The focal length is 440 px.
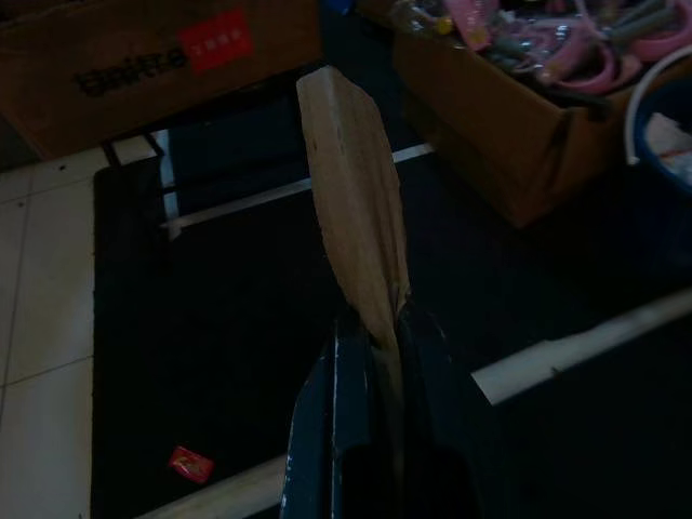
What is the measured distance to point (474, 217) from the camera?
97.8cm

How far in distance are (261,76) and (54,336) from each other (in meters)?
0.699

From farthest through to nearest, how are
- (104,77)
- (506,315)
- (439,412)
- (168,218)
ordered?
(168,218) > (506,315) > (104,77) > (439,412)

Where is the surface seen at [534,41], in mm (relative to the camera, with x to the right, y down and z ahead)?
(337, -378, 782)

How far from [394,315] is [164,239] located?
1.051 meters

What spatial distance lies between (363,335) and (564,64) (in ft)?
2.723

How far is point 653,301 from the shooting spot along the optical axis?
0.816 metres

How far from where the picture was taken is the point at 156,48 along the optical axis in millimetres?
587

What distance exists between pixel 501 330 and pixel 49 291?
3.205 ft

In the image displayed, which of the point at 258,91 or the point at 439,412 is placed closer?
the point at 439,412

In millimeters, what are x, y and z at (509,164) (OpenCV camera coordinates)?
(316, -171, 845)

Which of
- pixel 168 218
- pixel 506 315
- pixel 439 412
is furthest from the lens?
pixel 168 218

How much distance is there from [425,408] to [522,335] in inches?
32.23

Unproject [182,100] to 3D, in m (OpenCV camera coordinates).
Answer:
(-0.246, -0.231, 0.660)

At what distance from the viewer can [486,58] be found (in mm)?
819

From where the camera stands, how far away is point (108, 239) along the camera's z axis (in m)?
1.054

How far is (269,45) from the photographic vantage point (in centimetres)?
66.7

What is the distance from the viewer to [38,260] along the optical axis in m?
1.044

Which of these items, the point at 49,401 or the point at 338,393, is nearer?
the point at 338,393

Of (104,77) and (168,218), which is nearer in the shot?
(104,77)

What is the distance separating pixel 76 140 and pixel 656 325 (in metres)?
1.004

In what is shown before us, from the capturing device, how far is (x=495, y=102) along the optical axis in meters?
0.807

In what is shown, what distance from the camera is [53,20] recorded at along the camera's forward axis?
1.678ft
